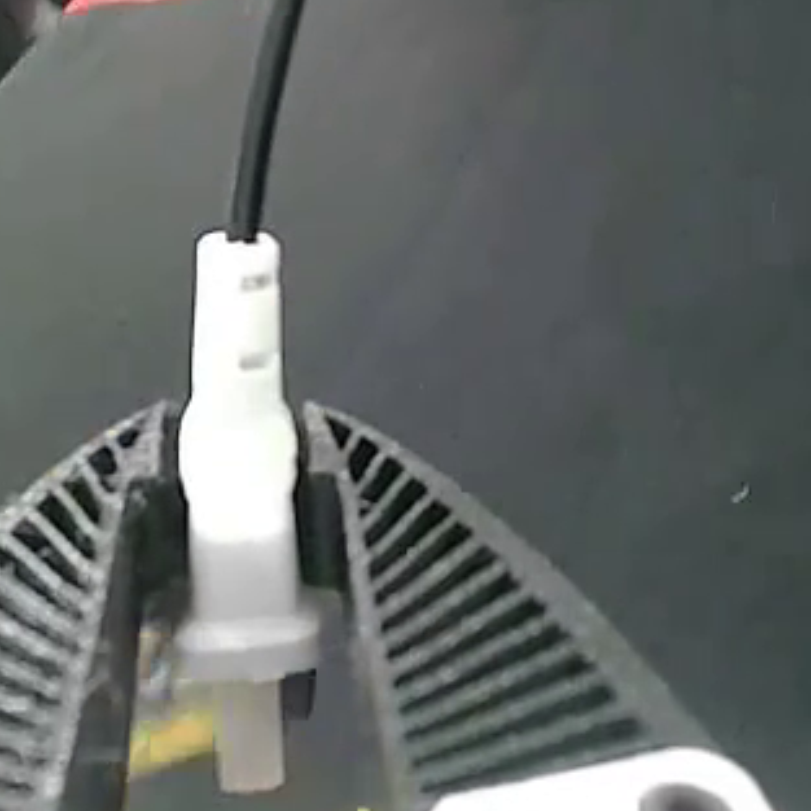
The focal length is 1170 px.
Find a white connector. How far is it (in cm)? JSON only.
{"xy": [247, 636], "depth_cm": 12.0}
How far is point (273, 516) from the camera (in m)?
0.121
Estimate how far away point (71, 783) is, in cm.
8.4
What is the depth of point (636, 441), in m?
0.295
